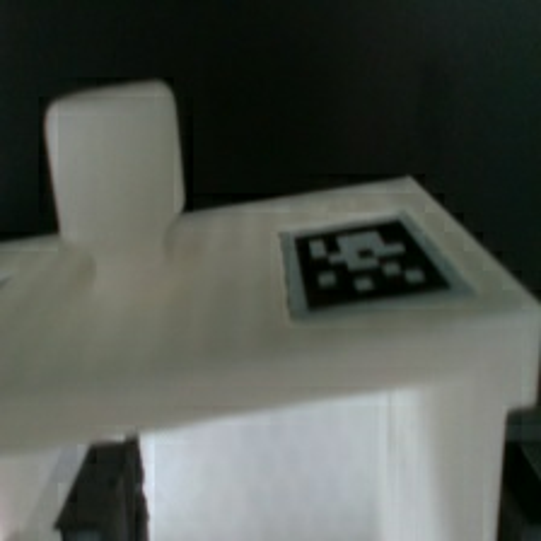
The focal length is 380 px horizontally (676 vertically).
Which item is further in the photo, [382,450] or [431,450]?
[382,450]

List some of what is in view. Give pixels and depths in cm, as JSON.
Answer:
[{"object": "tray", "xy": [291, 315], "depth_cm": 5.2}]

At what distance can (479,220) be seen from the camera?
0.292 feet

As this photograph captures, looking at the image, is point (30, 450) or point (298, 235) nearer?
point (30, 450)

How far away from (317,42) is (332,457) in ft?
0.186

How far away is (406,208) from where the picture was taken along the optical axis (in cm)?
7.4

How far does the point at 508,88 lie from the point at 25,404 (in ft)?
0.311

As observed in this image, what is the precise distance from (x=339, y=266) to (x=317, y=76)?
3.0 centimetres

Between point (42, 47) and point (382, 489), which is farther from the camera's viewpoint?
point (382, 489)

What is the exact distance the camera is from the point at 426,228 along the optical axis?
6.7cm

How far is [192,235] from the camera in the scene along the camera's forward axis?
7.7cm

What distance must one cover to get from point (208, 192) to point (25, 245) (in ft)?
0.135

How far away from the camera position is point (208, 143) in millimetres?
82

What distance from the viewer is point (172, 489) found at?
3.80 inches

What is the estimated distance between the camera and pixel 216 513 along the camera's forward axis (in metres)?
0.099

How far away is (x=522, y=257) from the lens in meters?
0.091

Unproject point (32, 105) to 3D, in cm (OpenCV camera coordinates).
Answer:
(-5.0, -1.9, 7.9)

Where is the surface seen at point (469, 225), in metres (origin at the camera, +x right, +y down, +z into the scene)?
(0.045, -0.005, 0.089)
